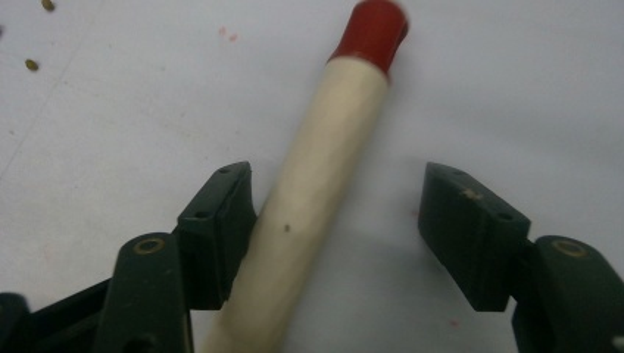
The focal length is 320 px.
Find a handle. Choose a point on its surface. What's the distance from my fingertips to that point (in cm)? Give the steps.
Where the fingertips would meet: at (336, 194), depth: about 11.2 cm
Handle: at (317, 184), depth: about 10.4 cm
Forward = object depth - fingertip depth = 10.4 - 11.2 = -0.8 cm
Right of the fingertips: about -0.7 cm
Down from the fingertips: about -0.4 cm
Straight-line distance = sqrt(forward^2 + right^2 + down^2) = sqrt((-0.8)^2 + (-0.7)^2 + (-0.4)^2) = 1.1 cm
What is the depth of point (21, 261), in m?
0.115
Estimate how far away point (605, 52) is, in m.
0.136
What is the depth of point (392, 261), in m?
0.112
